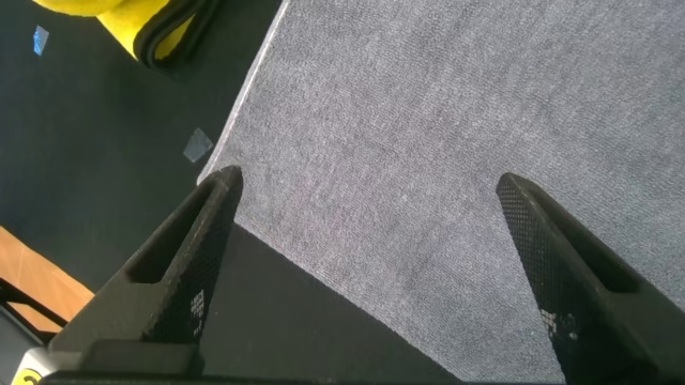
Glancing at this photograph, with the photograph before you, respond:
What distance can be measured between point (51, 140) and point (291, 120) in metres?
0.278

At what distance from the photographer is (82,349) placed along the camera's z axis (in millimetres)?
63

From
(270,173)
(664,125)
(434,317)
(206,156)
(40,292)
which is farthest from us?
(40,292)

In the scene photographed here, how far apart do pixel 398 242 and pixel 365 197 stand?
38mm

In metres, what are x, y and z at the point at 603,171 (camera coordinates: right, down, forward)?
(0.146, -0.014, 0.191)

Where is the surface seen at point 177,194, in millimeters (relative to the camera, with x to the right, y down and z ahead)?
(-144, -2, 307)

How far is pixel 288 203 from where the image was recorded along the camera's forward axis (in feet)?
0.863

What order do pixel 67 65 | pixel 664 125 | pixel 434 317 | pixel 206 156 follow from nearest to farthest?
pixel 664 125
pixel 434 317
pixel 206 156
pixel 67 65

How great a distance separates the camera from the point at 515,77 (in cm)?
19.7

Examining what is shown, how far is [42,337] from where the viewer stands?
0.396m

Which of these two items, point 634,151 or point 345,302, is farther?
point 345,302

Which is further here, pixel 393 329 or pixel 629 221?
pixel 393 329

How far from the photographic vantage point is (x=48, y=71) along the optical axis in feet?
1.096

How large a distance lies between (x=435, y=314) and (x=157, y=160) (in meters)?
0.264

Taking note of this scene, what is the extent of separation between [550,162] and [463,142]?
49 millimetres

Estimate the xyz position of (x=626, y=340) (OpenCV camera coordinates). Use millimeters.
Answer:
(54, 27, 65)

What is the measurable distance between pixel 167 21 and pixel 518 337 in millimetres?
324

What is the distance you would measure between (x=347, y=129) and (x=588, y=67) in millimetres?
141

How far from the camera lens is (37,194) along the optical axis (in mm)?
373

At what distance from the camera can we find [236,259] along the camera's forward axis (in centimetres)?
29.6

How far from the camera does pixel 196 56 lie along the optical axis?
0.275m

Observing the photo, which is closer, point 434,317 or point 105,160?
point 434,317

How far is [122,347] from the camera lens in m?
0.063
